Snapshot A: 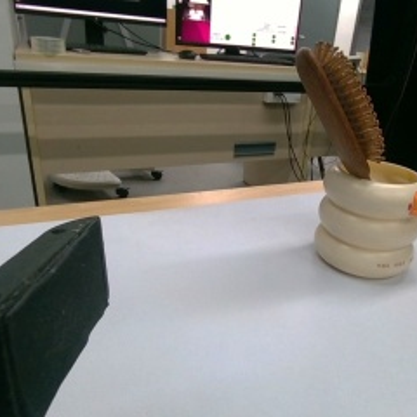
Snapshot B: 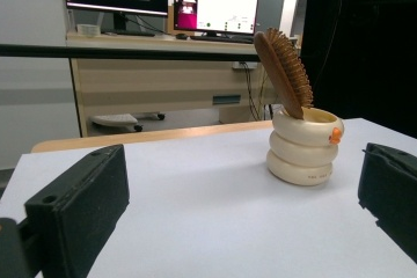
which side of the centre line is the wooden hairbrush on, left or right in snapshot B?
right
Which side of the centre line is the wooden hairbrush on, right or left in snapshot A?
right
